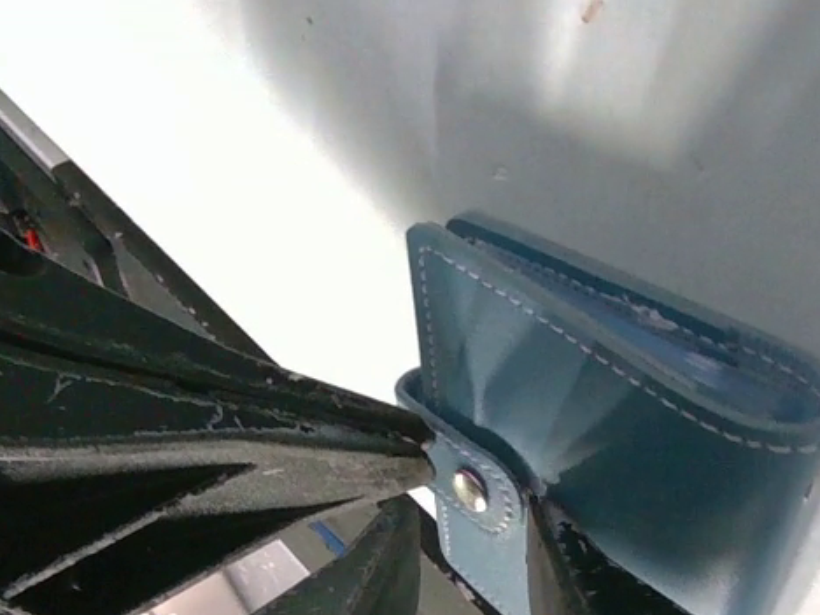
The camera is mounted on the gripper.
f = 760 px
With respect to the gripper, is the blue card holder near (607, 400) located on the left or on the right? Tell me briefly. Hmm, right.
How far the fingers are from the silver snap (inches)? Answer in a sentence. The silver snap is 0.2 inches away.
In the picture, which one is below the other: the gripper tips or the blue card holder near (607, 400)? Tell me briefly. The gripper tips appear below the blue card holder near (607, 400) in the picture.
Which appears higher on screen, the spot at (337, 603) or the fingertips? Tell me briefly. In the picture, the fingertips appear higher than the spot at (337, 603).
